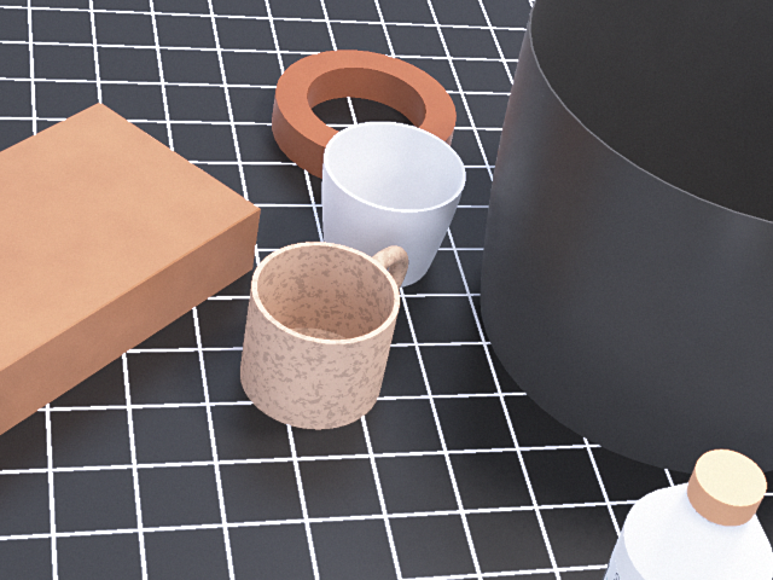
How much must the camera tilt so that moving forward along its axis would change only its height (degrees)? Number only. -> 48
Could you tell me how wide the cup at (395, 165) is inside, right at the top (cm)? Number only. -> 8
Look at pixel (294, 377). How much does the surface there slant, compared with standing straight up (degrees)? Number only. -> 0
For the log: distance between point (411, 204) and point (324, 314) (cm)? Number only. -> 11
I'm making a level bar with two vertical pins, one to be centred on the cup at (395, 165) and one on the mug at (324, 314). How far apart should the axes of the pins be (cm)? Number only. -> 11
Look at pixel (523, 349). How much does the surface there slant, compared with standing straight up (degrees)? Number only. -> 7
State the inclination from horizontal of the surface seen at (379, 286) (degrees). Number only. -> 90
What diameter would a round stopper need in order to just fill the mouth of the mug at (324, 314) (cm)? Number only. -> 7
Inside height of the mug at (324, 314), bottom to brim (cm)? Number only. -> 6
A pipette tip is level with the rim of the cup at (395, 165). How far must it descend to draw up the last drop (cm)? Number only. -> 6
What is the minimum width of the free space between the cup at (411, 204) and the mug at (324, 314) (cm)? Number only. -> 1
